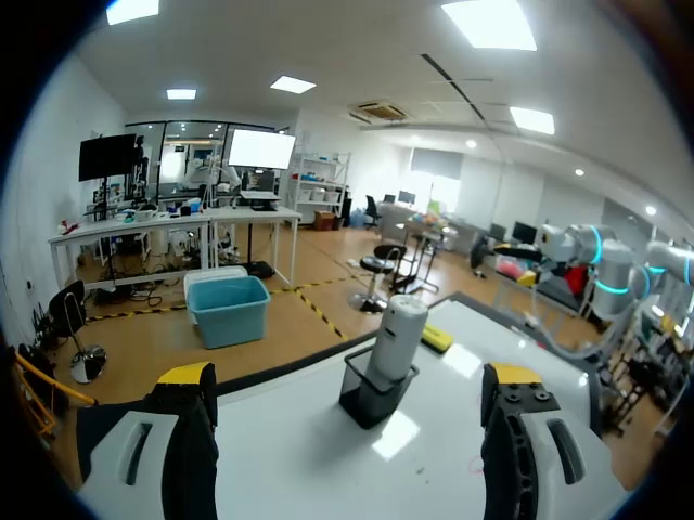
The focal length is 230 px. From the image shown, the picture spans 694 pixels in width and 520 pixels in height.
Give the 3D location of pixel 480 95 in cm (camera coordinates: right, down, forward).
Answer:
(160.4, -215.6, 191.8)

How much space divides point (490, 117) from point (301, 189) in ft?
12.307

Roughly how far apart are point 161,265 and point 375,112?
4269mm

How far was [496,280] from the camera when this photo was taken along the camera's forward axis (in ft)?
12.434

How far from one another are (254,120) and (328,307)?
16.673 feet

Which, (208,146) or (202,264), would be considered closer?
(202,264)

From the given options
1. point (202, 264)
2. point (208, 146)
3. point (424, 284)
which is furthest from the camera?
point (208, 146)

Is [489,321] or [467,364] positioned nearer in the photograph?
[467,364]

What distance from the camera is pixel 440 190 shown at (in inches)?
189.86

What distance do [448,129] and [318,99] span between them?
8.047 ft

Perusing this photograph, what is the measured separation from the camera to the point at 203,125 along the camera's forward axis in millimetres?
3779

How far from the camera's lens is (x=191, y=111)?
131.55 inches

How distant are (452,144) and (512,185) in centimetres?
158.0

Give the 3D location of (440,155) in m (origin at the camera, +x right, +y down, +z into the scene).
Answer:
(2.069, -2.645, 4.643)

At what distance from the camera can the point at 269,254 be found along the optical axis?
305.1 cm

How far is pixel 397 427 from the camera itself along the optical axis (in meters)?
0.282

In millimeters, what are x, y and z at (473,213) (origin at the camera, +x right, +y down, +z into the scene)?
(2582, -1159, 4338)

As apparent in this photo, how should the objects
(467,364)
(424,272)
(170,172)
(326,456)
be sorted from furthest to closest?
1. (170,172)
2. (424,272)
3. (467,364)
4. (326,456)

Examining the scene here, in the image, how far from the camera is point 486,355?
469 mm

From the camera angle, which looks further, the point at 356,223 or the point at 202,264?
the point at 356,223

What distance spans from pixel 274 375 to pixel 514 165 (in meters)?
5.116

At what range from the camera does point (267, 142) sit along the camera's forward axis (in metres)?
1.808

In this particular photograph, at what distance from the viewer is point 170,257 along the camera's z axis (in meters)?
2.256
